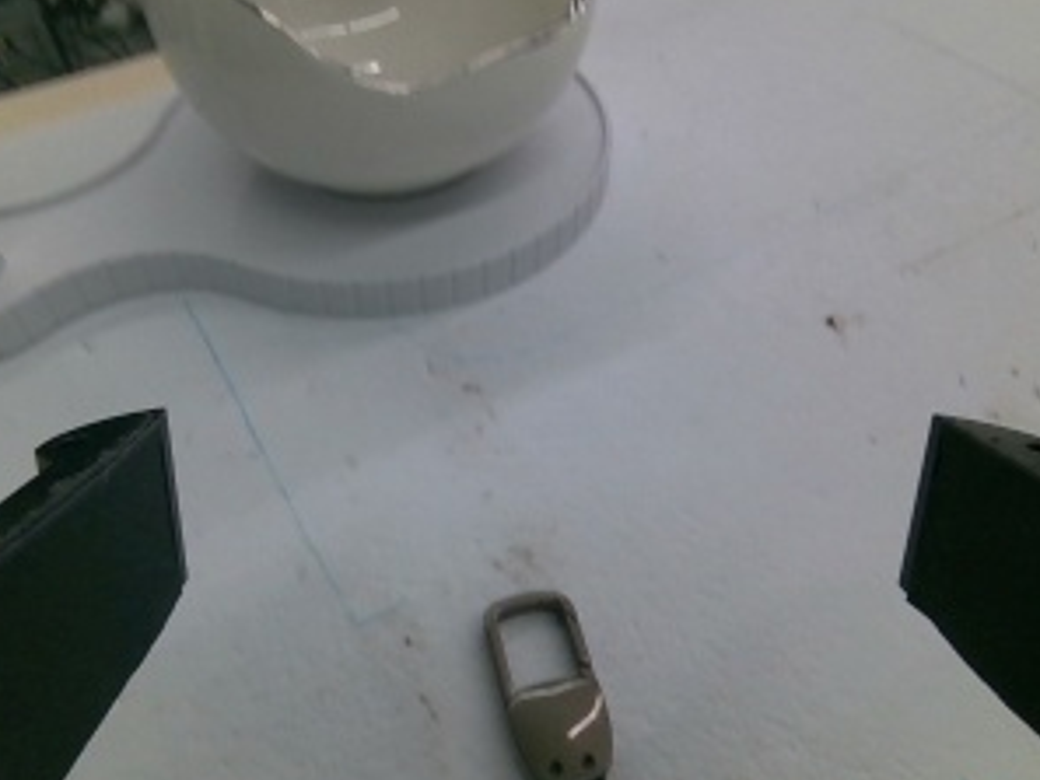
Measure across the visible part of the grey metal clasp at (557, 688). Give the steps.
Actual span ≈ 2.0 cm
Edge pixels: (504, 703), (592, 679)
Apparent span = √((592 − 504)² + (703 − 679)²) = 91 px
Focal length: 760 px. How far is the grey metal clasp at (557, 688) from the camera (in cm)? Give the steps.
Distance from the camera = focal length × actual span ÷ apparent span = 760 × 2.0 ÷ 91 = 16.7 cm
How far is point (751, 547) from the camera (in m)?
0.189
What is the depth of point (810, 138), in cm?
29.5
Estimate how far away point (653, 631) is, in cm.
17.7
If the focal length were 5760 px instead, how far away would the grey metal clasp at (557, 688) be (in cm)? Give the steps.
Distance from the camera = focal length × actual span ÷ apparent span = 5760 × 2.0 ÷ 91 = 126.6 cm
